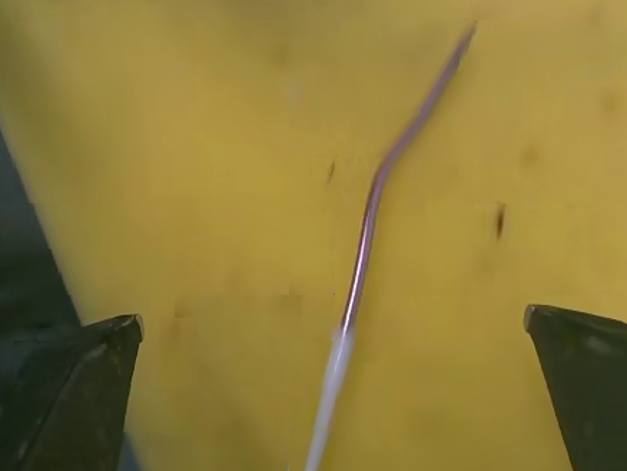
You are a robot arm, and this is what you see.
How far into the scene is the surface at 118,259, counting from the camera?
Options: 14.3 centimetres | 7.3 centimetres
14.3 centimetres
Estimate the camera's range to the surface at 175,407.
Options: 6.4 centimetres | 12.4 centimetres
12.4 centimetres
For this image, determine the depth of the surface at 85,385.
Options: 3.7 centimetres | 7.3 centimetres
7.3 centimetres
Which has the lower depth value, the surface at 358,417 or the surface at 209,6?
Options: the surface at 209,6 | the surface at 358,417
the surface at 358,417
